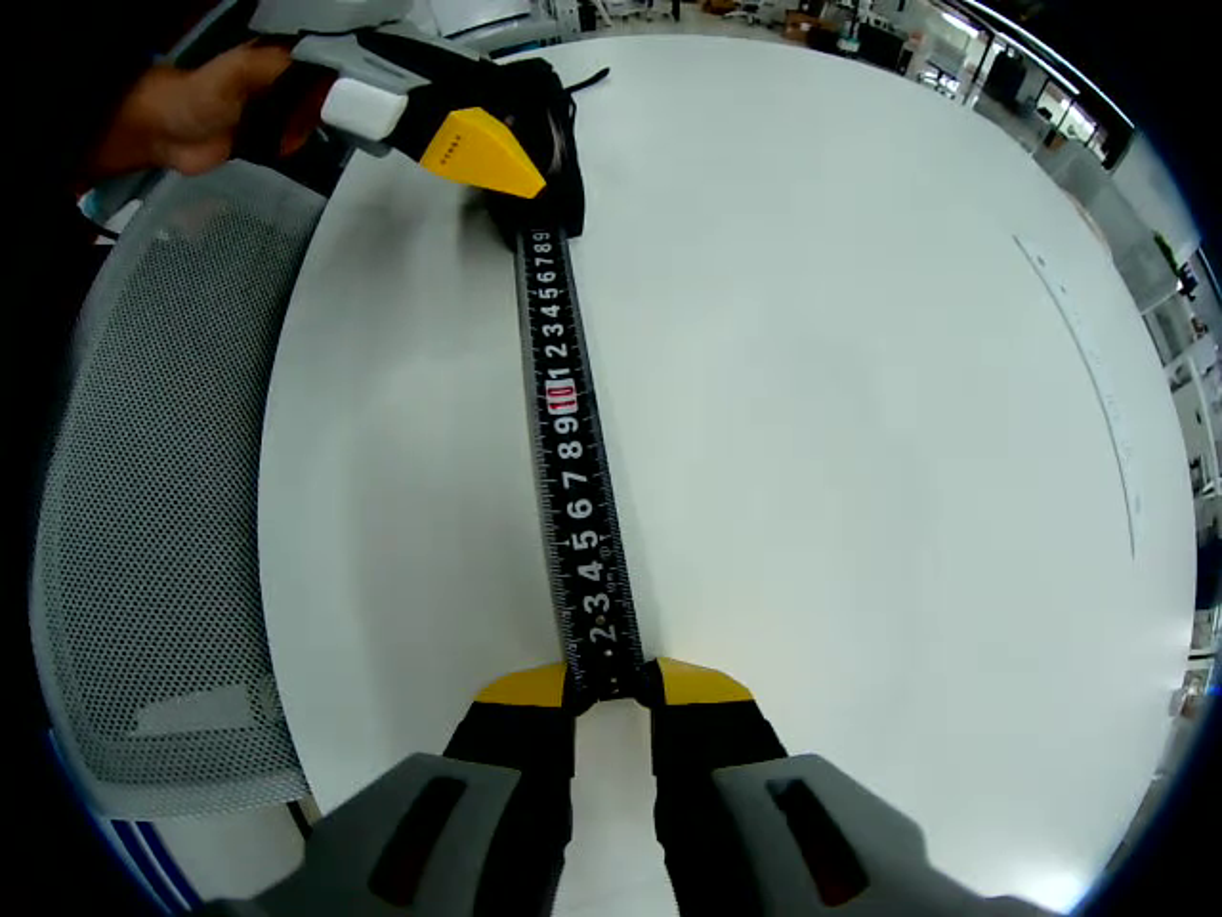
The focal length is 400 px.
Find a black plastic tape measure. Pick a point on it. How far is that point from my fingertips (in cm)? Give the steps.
Where the fingertips would meet: at (629, 657), depth: about 12.5 cm
Black plastic tape measure: at (592, 593), depth: about 11.5 cm
Ahead = object depth - fingertip depth = 11.5 - 12.5 = -1.0 cm
Right of the fingertips: about -1.1 cm
Down from the fingertips: about -2.6 cm
Total distance = sqrt(ahead^2 + right^2 + down^2) = sqrt((-1.0)^2 + (-1.1)^2 + (-2.6)^2) = 3.0 cm
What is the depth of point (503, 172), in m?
0.116
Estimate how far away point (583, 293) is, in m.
0.162
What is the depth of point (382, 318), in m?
0.169
